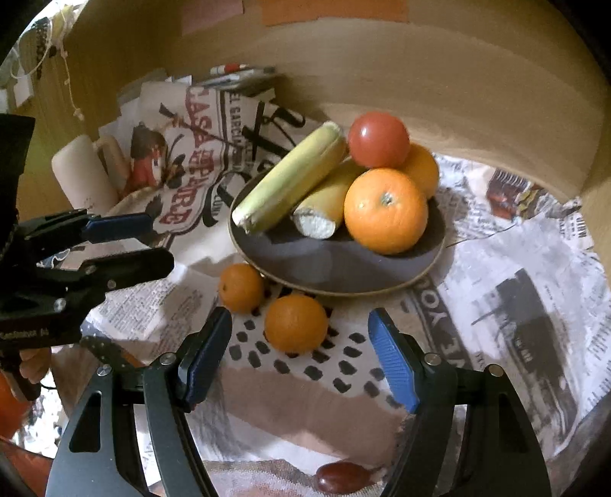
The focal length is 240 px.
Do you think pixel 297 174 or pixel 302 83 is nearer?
pixel 297 174

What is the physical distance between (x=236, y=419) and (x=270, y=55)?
0.426 metres

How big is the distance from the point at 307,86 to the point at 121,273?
0.336 m

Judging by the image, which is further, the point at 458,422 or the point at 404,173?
the point at 404,173

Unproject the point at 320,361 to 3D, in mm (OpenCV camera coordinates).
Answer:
(13, 66, 134)

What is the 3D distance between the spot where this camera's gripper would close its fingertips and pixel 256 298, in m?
0.039

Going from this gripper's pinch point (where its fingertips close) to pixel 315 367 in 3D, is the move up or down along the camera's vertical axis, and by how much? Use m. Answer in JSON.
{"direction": "down", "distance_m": 0.033}

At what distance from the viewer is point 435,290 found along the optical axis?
0.519 feet

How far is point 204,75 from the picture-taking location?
1.061ft

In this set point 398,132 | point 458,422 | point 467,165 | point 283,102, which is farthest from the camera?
point 283,102

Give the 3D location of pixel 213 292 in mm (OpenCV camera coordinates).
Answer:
(-69, 31, 178)

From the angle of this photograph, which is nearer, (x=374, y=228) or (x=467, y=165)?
(x=374, y=228)

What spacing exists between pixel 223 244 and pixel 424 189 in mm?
187

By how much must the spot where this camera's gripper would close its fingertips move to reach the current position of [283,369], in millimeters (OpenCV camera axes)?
(-11, 35, 4)

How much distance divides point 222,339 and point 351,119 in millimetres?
326

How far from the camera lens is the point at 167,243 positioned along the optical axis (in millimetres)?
220

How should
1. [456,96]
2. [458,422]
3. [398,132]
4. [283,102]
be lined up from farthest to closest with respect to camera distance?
[283,102]
[456,96]
[398,132]
[458,422]

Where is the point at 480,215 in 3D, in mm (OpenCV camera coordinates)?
(213, -44, 214)

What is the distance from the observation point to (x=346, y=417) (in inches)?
4.24

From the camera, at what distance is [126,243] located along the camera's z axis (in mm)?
216

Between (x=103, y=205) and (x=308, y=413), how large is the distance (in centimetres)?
40.5

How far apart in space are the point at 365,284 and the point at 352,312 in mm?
22

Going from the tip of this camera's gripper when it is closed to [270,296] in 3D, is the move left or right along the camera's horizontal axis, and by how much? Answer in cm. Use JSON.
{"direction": "left", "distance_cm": 2.3}

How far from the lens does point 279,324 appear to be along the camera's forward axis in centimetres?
12.5

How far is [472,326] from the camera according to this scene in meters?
0.134

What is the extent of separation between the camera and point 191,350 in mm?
77

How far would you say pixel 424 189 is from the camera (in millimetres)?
176
